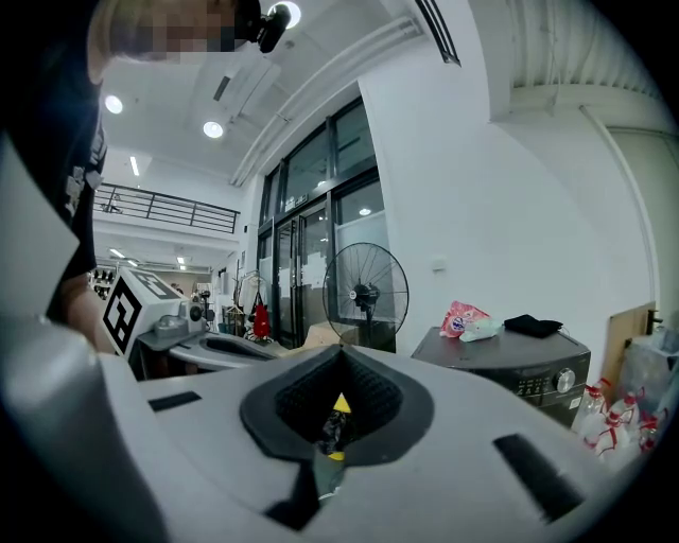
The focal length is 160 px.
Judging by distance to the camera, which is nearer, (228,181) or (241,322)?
(241,322)

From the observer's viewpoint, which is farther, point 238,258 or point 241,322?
point 238,258

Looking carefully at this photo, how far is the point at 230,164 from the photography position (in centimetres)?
390.4

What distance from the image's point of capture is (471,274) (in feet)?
3.11

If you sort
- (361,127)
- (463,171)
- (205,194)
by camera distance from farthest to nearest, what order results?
(205,194)
(361,127)
(463,171)

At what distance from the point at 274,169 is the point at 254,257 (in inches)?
104.23

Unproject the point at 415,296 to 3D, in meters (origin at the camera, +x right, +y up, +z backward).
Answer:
(0.596, -0.229, -1.198)

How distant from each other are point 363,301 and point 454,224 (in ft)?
3.02

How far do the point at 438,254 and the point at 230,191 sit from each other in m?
5.80

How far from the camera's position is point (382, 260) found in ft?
4.26

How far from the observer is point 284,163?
3659mm

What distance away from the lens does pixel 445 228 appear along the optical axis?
1.09 metres

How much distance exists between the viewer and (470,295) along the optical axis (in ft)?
3.09

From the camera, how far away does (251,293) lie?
2.72 meters

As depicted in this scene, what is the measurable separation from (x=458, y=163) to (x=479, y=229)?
23.42 inches

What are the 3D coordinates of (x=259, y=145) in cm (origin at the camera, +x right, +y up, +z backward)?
(-218.7, 328.7, -340.0)

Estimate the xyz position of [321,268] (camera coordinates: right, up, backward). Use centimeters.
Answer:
(-27.7, -1.5, -233.9)

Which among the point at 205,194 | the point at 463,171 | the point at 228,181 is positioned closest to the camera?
the point at 463,171

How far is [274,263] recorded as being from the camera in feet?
10.10

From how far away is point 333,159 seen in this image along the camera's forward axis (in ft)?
8.40

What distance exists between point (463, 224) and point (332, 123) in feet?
11.48

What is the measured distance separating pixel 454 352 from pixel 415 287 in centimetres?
79.3

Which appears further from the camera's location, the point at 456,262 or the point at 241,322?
the point at 241,322
